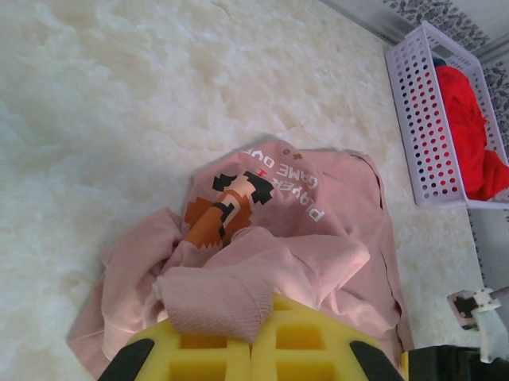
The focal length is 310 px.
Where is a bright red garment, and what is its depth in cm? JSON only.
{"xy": [485, 174], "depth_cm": 61.6}
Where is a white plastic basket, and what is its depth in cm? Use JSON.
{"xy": [435, 176], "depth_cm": 51.7}
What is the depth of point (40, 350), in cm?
21.5
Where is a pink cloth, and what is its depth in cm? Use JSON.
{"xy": [281, 218], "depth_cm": 32.5}
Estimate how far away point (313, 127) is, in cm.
43.8
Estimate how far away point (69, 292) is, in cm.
23.3
